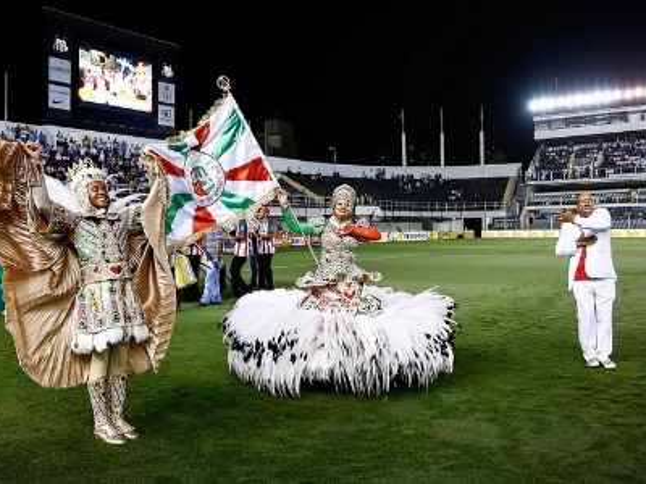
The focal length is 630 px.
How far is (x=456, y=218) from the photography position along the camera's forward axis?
60.7 metres

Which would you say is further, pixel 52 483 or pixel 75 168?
pixel 75 168

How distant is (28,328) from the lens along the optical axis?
447 cm

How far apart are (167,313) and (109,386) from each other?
27.3 inches

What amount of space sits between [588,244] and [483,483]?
4.14 meters

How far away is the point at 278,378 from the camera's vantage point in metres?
5.61

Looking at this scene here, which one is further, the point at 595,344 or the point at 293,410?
the point at 595,344

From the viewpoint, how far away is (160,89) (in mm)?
41308

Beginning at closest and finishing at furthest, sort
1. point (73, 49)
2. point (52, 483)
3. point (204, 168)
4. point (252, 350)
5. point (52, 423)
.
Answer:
point (52, 483) < point (52, 423) < point (252, 350) < point (204, 168) < point (73, 49)

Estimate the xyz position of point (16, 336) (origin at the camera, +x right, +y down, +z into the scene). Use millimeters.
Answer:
(-2234, 692, 4399)

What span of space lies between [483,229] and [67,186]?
57.6 metres

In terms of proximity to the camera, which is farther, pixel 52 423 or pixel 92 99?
pixel 92 99

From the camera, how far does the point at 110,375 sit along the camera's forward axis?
4.56m

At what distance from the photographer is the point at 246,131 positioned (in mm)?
6917

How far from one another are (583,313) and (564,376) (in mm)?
943

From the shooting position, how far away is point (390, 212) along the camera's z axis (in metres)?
56.8

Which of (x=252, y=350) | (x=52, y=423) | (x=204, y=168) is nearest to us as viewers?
(x=52, y=423)

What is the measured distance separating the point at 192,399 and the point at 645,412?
146 inches

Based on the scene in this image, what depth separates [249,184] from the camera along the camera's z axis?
690 centimetres

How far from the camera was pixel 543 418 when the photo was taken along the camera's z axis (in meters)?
5.14

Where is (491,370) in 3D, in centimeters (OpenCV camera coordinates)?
(174, 134, 679)

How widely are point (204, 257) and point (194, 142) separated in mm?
5982

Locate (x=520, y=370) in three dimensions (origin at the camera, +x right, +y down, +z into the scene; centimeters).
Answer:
(204, 134, 683)
